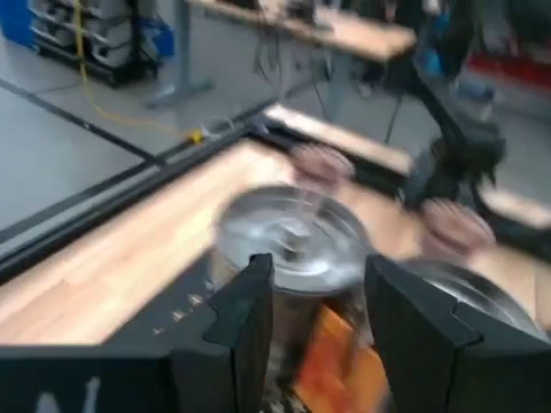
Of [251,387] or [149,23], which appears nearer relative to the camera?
[251,387]

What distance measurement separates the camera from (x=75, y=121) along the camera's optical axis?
260.7cm

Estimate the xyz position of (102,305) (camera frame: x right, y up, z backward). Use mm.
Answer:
(-175, -101, -381)

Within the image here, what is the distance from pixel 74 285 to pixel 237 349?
1.306 ft

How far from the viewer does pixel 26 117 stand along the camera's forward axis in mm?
2566

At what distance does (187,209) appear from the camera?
0.513 meters

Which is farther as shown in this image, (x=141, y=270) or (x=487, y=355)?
(x=141, y=270)

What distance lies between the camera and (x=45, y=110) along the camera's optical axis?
266.7 centimetres

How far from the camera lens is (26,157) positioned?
2.207m

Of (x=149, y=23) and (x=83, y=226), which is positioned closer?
(x=83, y=226)

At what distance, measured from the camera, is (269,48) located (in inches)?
153.24

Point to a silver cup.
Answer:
[290, 234]

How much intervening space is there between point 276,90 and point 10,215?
7.669 ft

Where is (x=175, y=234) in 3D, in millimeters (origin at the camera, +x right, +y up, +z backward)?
(-126, -35, -471)

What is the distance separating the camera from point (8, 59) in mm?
3263

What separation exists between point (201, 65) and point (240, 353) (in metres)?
3.953

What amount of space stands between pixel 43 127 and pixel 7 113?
0.324 meters

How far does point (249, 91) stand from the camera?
3.351m
